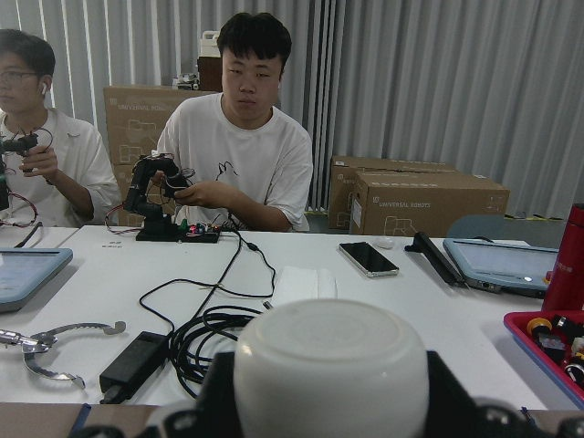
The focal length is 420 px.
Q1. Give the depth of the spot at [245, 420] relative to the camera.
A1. Roughly 12.0cm.

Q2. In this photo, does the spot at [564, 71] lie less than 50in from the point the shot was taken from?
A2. No.

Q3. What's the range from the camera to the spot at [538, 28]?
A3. Roughly 302.2cm.

